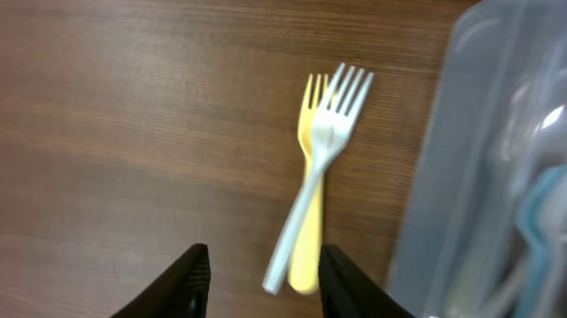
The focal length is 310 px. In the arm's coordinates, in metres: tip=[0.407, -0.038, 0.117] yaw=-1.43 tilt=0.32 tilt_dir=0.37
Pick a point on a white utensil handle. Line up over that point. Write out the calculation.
White utensil handle: at (280, 257)
Going straight down, the gripper lands at: (279, 172)
Offset right in the image ≈ 0.003 m
Offset up in the image ≈ -0.067 m
Image right, in the arm's axes = (cos(yaw), sin(yaw)) = (cos(-1.43), sin(-1.43)) = (0.140, -0.990)
Image up, in the arm's axes = (-sin(yaw), cos(yaw)) = (0.990, 0.140)
Move = offset right · image right + offset up · image up = 0.003 · (0.140, -0.990) + (-0.067) · (0.990, 0.140) = (-0.066, -0.012) m
New position = tip + move = (0.407, -0.038) + (-0.066, -0.012) = (0.341, -0.050) m
Length of the move = √((-0.066)² + (-0.012)²) = 0.067 m
Already lined up (within 0.02 m)? 0.067 ≥ 0.02, so no
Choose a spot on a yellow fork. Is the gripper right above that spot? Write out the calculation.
Yellow fork: at (303, 280)
Going straight down, the gripper lands at: (279, 172)
Offset right in the image ≈ 0.020 m
Offset up in the image ≈ -0.083 m
Image right, in the arm's axes = (cos(yaw), sin(yaw)) = (cos(-1.43), sin(-1.43)) = (0.140, -0.990)
Image up, in the arm's axes = (-sin(yaw), cos(yaw)) = (0.990, 0.140)
Move = offset right · image right + offset up · image up = 0.020 · (0.140, -0.990) + (-0.083) · (0.990, 0.140) = (-0.079, -0.031) m
New position = tip + move = (0.407, -0.038) + (-0.079, -0.031) = (0.328, -0.069) m
Length of the move = √((-0.079)² + (-0.031)²) = 0.085 m
Lined up (within 0.02 m)? 0.085 ≥ 0.02, so no
